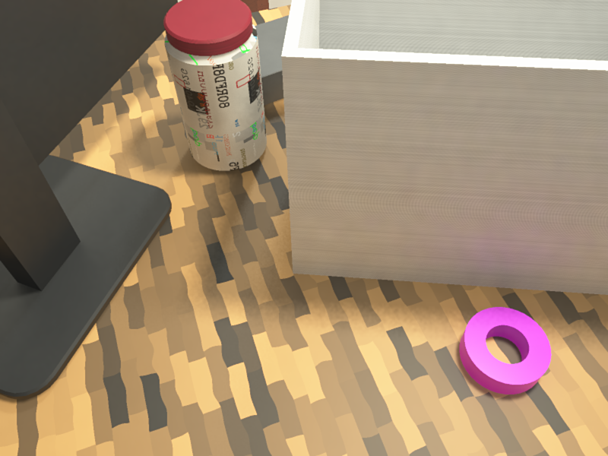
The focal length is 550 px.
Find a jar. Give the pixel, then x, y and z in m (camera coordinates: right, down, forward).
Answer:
(217, 80), at (-0.072, -0.123, 0.463)

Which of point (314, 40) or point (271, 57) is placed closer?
point (314, 40)

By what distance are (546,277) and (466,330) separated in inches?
3.45

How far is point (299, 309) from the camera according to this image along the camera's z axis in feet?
1.505

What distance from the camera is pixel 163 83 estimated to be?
643 millimetres

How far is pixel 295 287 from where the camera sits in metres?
0.472

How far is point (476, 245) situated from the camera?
426 mm

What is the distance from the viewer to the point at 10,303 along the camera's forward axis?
45.4 centimetres

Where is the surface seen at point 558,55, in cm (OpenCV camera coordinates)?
(23.3, -15.7, 50.6)

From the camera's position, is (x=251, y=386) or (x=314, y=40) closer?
(x=251, y=386)

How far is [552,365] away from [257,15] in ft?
1.800

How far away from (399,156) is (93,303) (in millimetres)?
274

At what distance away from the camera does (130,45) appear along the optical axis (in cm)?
52.3

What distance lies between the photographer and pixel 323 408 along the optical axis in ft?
1.339

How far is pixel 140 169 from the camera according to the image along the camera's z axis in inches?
22.03

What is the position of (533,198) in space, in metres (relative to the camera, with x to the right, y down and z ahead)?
(0.157, -0.020, 0.379)

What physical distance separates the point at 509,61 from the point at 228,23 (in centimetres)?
24.2

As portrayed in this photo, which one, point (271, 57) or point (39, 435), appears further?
point (271, 57)
